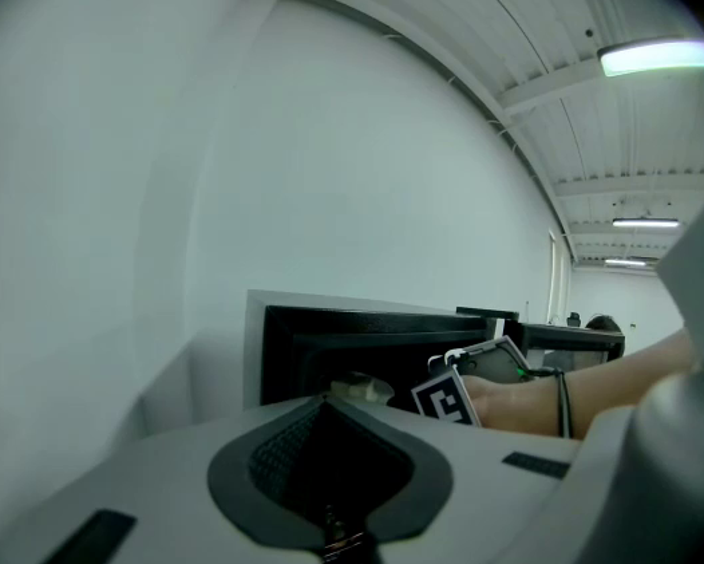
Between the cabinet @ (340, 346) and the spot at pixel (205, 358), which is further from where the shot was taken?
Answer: spot at pixel (205, 358)
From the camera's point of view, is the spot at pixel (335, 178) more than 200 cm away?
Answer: No
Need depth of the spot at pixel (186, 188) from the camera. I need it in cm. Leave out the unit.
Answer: 43.8
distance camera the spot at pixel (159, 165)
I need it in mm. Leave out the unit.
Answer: 386
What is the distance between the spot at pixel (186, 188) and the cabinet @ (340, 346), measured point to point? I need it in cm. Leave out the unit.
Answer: 62.1
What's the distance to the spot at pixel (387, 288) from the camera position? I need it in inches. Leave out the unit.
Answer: 29.4
